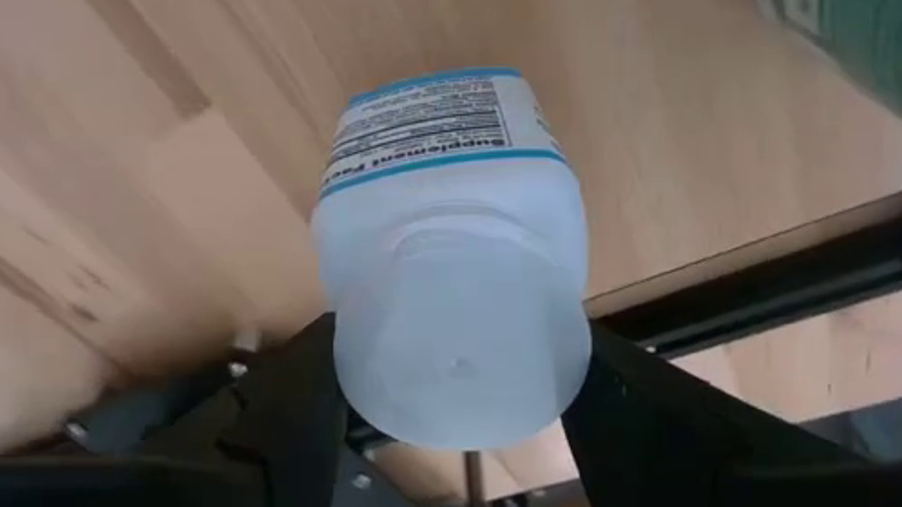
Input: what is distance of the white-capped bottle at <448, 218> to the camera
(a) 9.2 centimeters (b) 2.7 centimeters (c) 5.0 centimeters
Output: a
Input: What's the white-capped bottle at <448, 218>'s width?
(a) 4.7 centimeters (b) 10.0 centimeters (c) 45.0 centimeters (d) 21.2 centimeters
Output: a
